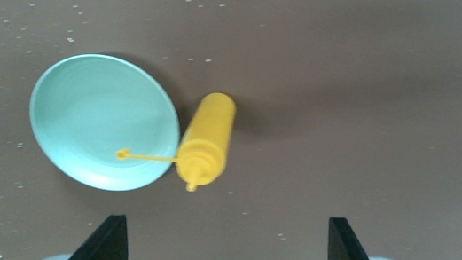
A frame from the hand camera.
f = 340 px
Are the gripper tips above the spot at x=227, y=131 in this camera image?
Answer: no
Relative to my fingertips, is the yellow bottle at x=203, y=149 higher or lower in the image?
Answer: higher
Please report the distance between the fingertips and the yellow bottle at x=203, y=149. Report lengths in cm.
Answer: 16.7 cm
